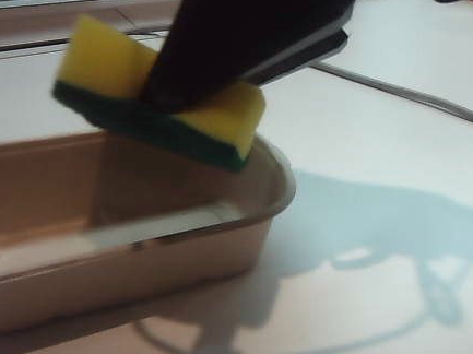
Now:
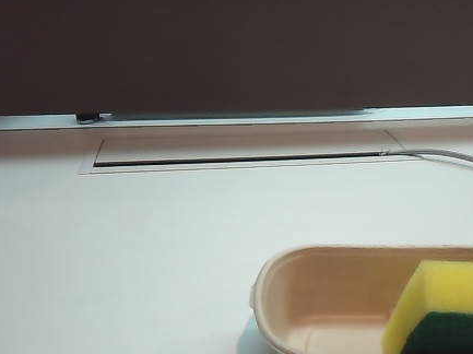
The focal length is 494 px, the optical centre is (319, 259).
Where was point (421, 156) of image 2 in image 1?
[157, 34]
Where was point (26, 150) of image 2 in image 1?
out of view
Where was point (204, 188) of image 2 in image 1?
out of view
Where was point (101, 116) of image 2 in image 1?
out of view
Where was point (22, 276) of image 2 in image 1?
out of view
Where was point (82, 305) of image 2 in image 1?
out of view
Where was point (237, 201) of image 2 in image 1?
out of view
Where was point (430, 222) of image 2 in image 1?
hidden
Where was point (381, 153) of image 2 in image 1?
hidden
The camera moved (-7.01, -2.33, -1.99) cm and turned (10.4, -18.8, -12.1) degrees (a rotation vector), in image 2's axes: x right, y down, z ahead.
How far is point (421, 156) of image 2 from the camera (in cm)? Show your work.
Same point in image 1: (157, 34)
Lens distortion: small
Corrected for the turn = (157, 34) rotated by (-10.4, 18.8, 12.1) degrees = (365, 131)
Disparity in x = 365 - 421 = -56 px
Pixels from centre = 365 - 319 = 46 px
Depth = (focal length * move right - pixels from centre * move ahead) / disparity = (494 * (-7.01) - 46 * (-1.99)) / (-56) = (-3462.94 - (-91.54)) / (-56) = -3371.4 / (-56) = 60.2 cm
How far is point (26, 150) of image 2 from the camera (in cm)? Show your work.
Same point in image 1: out of view, so can't triangulate
Depth ~ 56.6 cm
